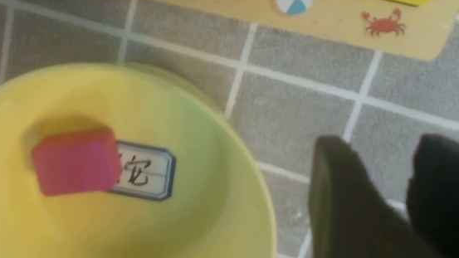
Is the pink block located at column 74, row 163 narrow enough for the jaws at an opening of 45 millimeters? Answer: yes
Does the pink block located at column 74, row 163 have to move left or right to be centred horizontally in the picture? Answer: right
